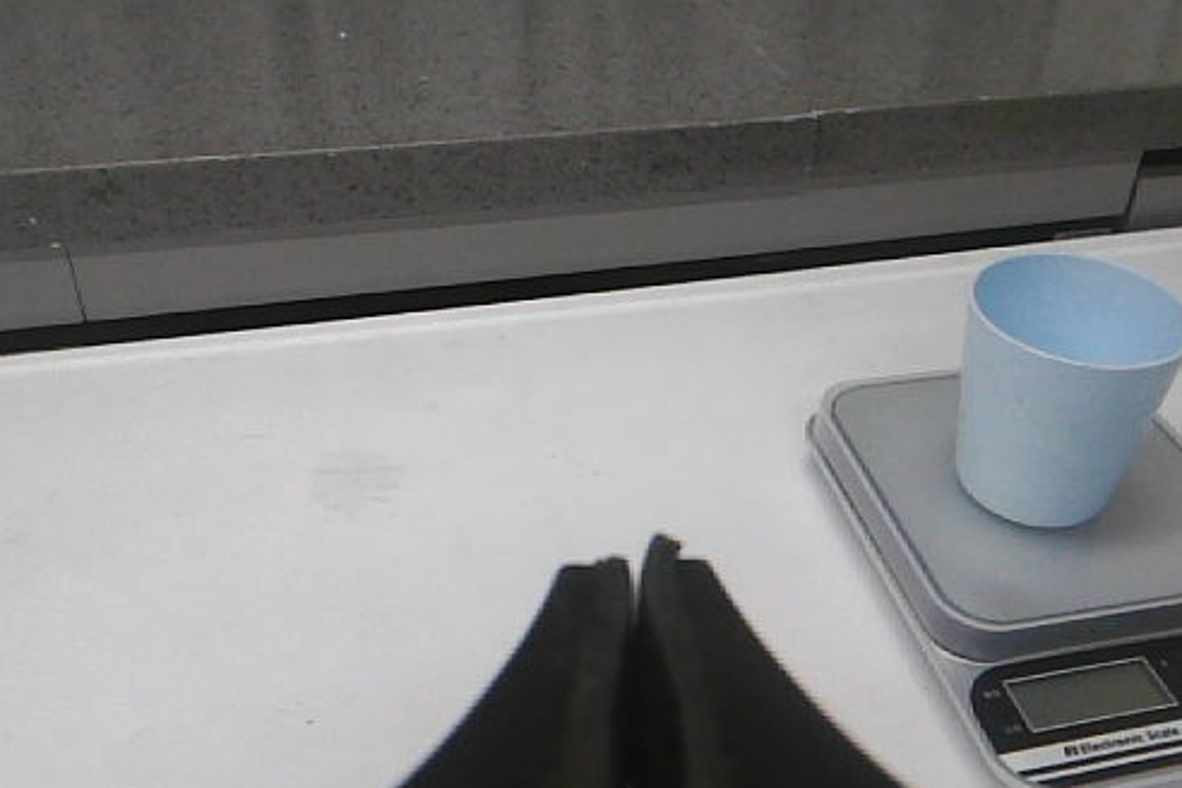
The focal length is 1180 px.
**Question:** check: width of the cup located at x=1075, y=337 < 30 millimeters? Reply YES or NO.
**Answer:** NO.

